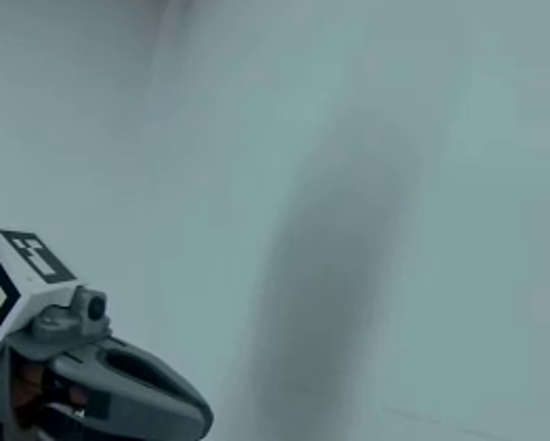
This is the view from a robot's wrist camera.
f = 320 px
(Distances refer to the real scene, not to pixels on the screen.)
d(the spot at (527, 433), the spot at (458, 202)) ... 12.3 inches
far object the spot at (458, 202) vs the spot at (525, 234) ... the spot at (458, 202)
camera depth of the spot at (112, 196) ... 50.1 inches
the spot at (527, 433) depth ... 9.3 inches
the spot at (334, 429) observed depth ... 18.7 inches
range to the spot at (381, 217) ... 18.8 inches
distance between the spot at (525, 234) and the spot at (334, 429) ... 17.8 inches
